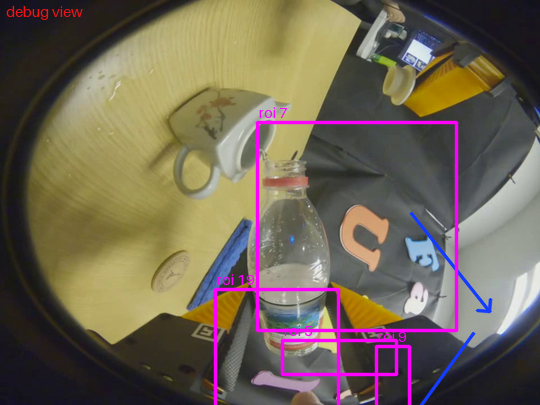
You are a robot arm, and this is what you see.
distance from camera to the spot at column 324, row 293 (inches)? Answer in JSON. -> {"result_in": 4.2}
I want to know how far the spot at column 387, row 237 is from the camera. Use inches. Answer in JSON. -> {"result_in": 32.5}
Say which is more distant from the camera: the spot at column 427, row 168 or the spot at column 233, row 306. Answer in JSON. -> {"result": "spot at column 427, row 168"}
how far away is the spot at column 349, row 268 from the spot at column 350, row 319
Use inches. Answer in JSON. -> {"result_in": 29.1}
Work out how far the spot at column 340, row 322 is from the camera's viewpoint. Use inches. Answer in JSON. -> {"result_in": 3.1}
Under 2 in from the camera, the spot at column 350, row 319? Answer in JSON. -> {"result": false}
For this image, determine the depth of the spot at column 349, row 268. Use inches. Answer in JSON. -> {"result_in": 27.3}
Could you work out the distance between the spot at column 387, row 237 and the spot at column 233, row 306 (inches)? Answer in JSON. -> {"result_in": 39.6}
